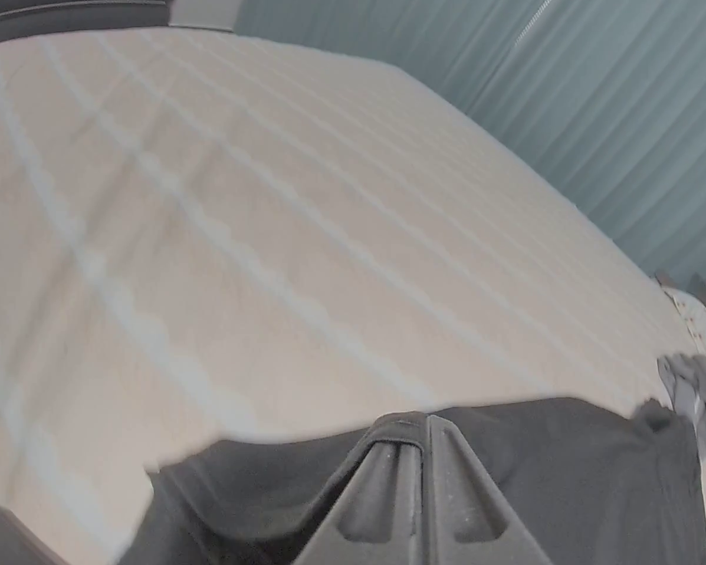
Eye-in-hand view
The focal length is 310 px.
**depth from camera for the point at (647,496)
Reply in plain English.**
Looking through the camera, the point at (647,496) is about 17.6 centimeters away.

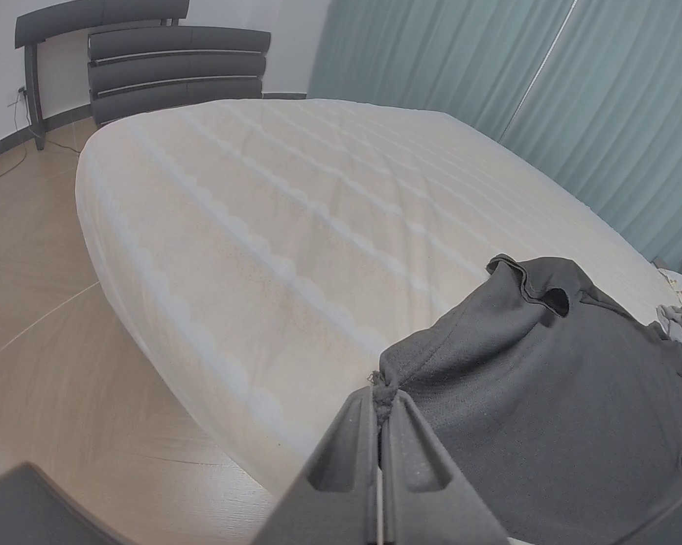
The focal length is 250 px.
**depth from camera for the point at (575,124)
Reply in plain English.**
Looking through the camera, the point at (575,124) is about 91.1 centimeters away.

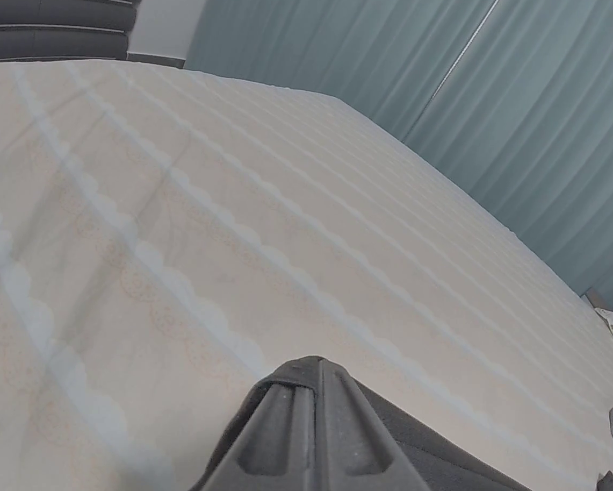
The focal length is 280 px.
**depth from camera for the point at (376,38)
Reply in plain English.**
Looking through the camera, the point at (376,38) is about 112.2 centimeters away.

